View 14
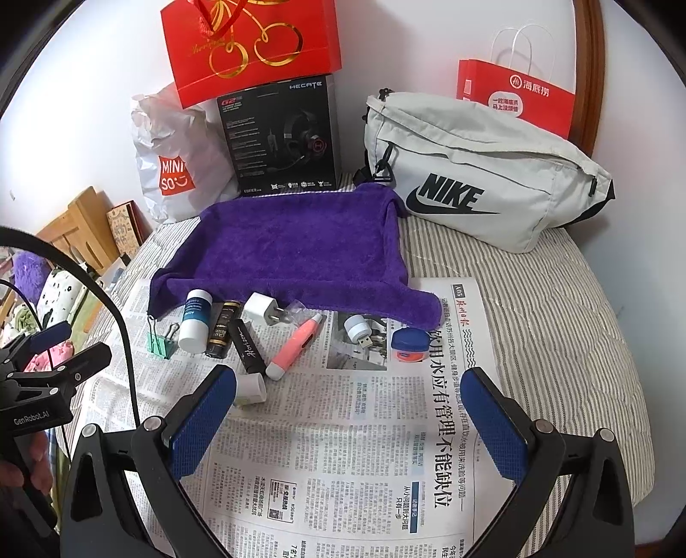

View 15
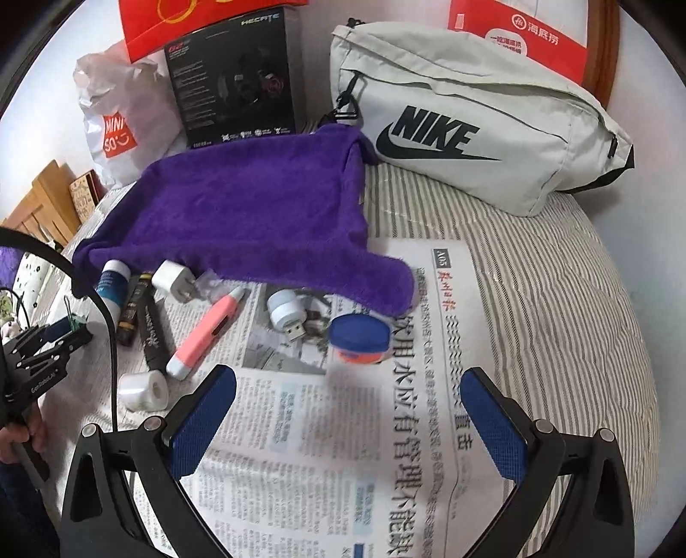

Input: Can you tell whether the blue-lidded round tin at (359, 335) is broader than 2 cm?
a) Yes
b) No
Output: a
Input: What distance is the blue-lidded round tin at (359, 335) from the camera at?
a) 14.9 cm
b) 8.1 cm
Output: a
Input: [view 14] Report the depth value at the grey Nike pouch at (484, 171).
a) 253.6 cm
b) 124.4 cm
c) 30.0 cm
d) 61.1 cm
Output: c
